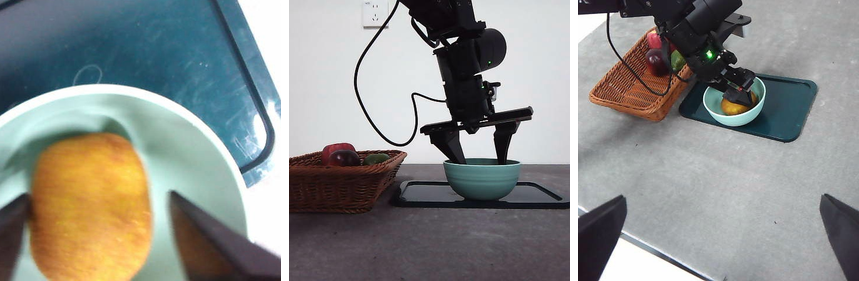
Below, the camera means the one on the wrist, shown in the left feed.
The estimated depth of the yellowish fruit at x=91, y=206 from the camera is 0.116 m.
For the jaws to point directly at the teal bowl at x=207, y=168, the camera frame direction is up.
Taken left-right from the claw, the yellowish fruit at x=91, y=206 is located 0.004 m to the left.
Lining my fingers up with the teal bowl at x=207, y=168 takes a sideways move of 0.047 m to the right.
